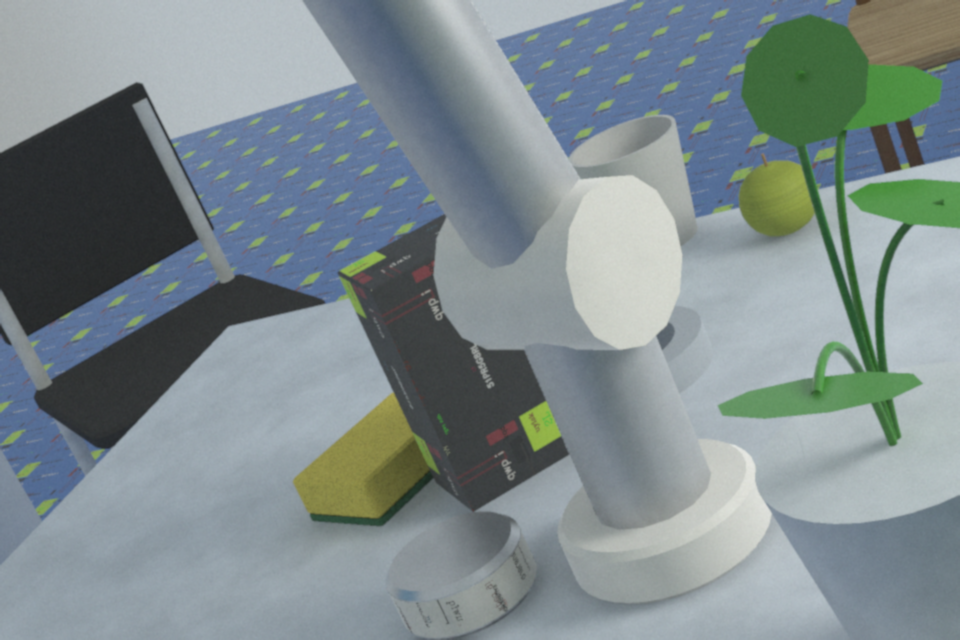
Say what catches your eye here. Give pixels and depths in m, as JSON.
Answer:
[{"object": "can", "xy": [461, 575], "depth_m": 0.961}, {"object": "sponge", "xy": [366, 471], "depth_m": 1.137}]

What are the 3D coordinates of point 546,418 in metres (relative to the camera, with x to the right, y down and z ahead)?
(0.043, 0.064, 1.109)

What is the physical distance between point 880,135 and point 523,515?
1.885 meters

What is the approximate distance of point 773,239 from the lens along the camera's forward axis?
1.309 m

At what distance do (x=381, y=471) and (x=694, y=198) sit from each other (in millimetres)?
2854

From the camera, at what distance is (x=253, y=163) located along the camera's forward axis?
5.945 metres

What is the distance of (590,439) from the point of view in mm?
914

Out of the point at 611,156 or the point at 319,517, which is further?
the point at 611,156

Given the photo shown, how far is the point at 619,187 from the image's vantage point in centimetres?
86.9

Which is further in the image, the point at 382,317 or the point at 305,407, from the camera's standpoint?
the point at 305,407

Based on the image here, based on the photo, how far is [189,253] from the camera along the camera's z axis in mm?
5216

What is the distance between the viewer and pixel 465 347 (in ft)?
3.531

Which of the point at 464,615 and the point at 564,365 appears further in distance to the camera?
the point at 464,615

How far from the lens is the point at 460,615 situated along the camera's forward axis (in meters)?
0.961

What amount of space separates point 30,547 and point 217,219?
13.655ft

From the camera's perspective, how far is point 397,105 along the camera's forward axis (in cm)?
82.5

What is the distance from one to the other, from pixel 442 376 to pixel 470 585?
0.541ft

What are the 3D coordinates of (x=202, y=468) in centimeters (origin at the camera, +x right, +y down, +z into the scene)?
(-21.9, 11.7, 135.2)
